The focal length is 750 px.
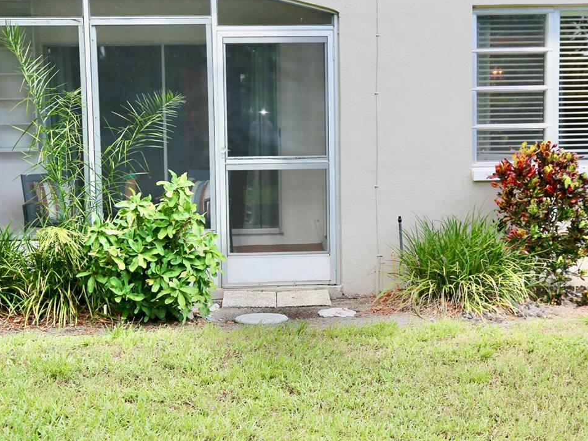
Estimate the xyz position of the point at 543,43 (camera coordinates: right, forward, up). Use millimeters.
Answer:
(2385, 7024, 1694)

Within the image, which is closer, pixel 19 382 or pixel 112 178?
pixel 19 382

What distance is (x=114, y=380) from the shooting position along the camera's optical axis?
183 inches

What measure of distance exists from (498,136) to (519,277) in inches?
59.9

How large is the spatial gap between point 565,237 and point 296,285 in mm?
2505

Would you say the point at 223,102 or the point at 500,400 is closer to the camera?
the point at 500,400

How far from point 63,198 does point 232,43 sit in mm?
2087

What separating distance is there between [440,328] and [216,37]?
11.0ft

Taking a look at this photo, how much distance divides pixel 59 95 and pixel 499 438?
4941mm

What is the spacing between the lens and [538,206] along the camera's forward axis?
6.32 meters

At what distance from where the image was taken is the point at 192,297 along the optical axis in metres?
5.84

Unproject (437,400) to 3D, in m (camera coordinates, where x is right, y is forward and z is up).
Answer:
(0.83, 4.34, -1.04)

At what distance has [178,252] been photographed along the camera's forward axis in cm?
587

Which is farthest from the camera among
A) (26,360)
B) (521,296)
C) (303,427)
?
(521,296)

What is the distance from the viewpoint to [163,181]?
245 inches

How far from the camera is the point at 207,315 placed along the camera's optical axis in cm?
617

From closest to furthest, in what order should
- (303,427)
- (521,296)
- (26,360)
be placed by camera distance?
(303,427), (26,360), (521,296)

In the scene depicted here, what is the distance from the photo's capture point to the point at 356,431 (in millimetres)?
3957

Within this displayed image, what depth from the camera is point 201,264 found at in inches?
232

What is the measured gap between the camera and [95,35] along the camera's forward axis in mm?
6863

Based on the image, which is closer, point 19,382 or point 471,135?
point 19,382

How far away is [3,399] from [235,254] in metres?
3.10

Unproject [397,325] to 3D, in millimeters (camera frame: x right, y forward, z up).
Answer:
(796, 5739, -805)
